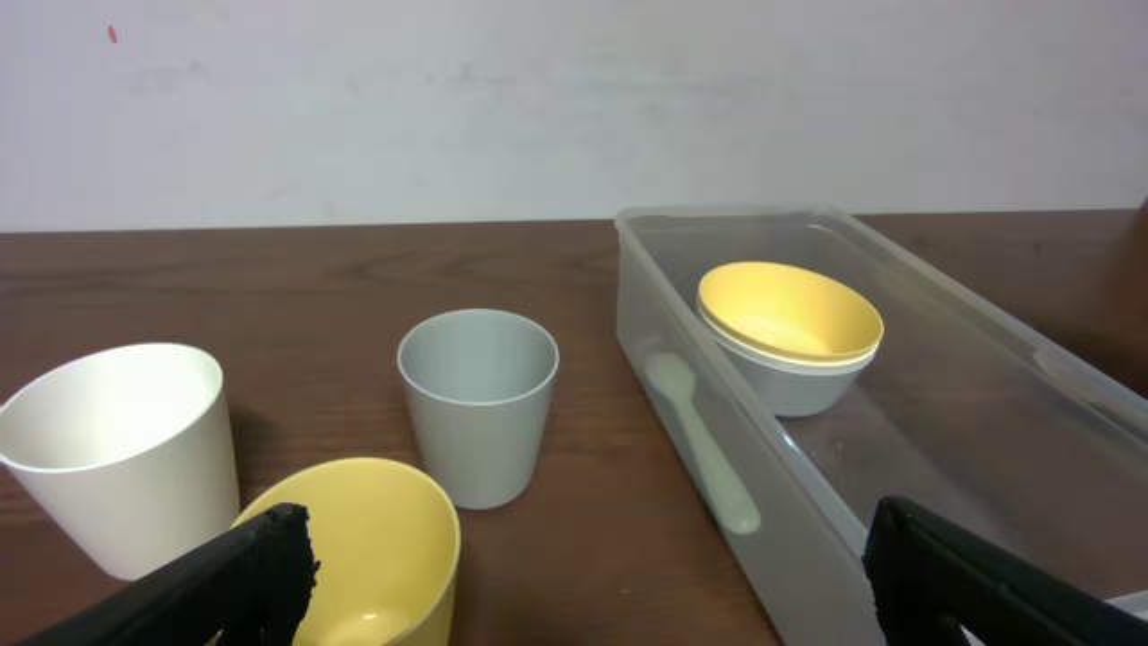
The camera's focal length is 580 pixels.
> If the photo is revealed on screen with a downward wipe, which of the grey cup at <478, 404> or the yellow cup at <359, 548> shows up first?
the grey cup
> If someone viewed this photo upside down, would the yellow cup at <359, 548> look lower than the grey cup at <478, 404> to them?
no
